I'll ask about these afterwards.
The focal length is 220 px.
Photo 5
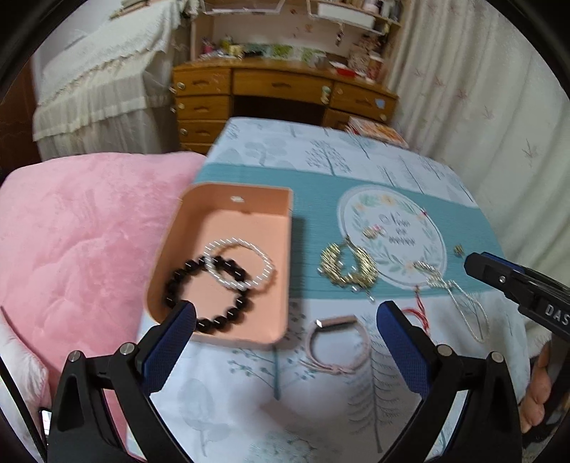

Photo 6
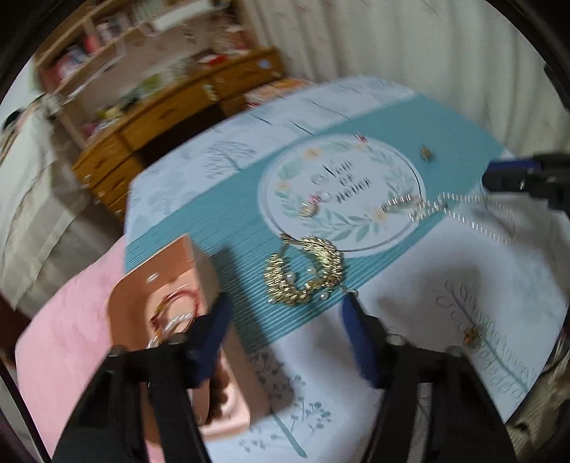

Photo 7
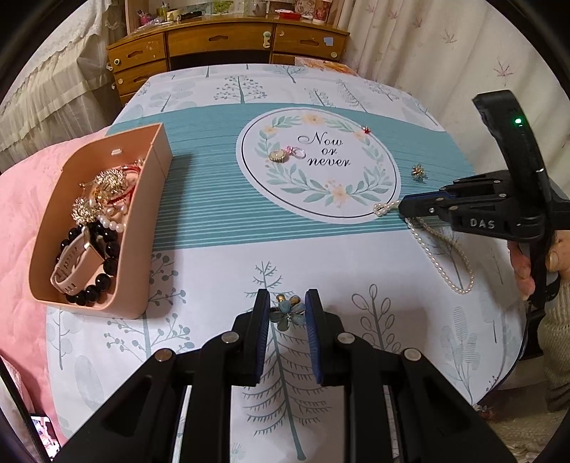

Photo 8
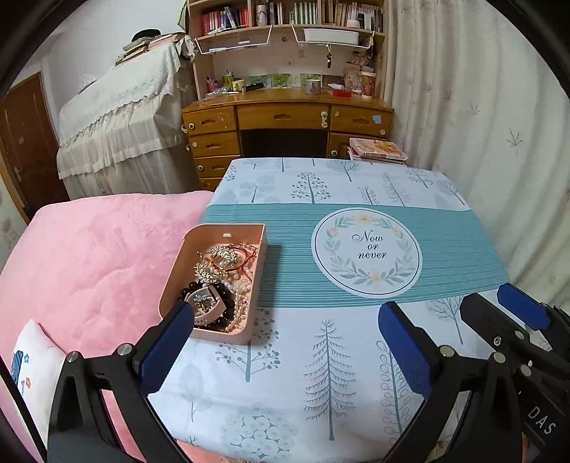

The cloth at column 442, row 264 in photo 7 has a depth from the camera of 197 mm.
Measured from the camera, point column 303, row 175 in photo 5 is 363 mm away.
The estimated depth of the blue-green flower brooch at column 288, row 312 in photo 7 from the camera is 132 mm.
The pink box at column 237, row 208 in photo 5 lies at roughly 287 mm from the camera.
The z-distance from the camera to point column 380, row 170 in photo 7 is 246 mm.
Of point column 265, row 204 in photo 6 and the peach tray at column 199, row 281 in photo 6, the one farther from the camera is point column 265, row 204 in photo 6.
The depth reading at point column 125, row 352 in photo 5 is 61 mm.
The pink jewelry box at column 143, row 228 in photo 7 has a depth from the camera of 148 mm.
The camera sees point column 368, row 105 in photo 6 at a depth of 345 mm.
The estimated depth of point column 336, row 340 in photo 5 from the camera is 207 mm.
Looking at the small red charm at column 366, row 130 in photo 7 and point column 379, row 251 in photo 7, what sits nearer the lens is point column 379, row 251 in photo 7.
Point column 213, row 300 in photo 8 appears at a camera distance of 302 mm.
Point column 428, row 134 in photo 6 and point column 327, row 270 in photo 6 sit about 293 mm from each other.
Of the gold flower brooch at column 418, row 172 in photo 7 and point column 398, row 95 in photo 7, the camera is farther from point column 398, row 95 in photo 7.
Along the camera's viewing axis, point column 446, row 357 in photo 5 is 57 mm out.
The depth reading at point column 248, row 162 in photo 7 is 221 mm.
